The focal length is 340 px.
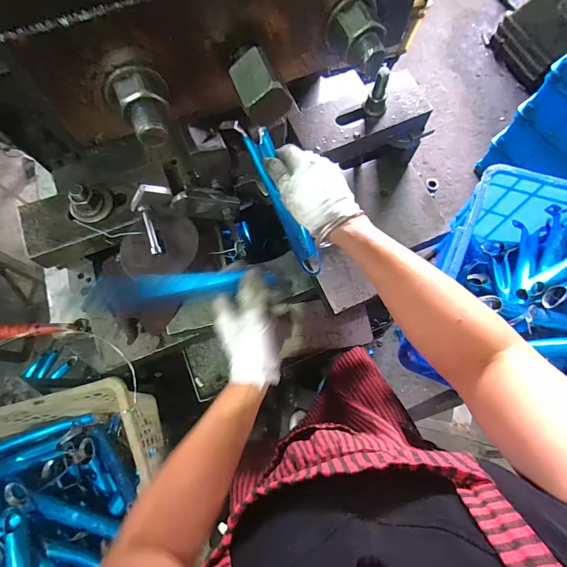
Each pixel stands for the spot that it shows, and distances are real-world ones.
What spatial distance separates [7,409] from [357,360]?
2.038 feet

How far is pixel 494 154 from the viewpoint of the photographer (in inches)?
55.75

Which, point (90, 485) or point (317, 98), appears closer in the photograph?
point (90, 485)

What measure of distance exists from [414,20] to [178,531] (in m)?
1.492

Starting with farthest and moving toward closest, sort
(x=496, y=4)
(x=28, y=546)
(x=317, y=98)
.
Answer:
1. (x=496, y=4)
2. (x=317, y=98)
3. (x=28, y=546)

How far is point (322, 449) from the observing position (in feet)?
1.408

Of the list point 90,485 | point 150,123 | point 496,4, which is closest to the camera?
point 150,123

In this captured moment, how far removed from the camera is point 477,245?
2.156 feet

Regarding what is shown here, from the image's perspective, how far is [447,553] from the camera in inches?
6.89

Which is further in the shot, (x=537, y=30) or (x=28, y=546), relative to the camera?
(x=537, y=30)

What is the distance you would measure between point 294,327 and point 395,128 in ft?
1.199

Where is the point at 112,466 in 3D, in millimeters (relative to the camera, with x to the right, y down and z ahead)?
(-274, 293, 552)

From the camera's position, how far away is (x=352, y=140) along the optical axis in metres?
0.497

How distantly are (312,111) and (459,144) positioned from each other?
131.9 centimetres

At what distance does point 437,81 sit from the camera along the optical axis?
66.88 inches

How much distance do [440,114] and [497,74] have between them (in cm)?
38.1

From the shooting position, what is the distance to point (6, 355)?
115.2 cm

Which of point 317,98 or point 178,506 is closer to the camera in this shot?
point 178,506

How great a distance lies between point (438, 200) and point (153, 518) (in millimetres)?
1550

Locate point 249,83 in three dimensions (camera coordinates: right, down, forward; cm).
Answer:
(-2.0, -12.2, 21.0)

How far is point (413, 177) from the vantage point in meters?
0.618

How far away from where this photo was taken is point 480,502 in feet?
0.653

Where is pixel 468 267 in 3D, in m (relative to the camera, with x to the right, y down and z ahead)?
(0.337, -0.029, 0.629)
